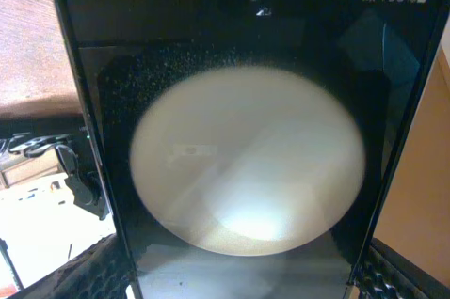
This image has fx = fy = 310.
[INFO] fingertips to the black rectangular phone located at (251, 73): 2 in
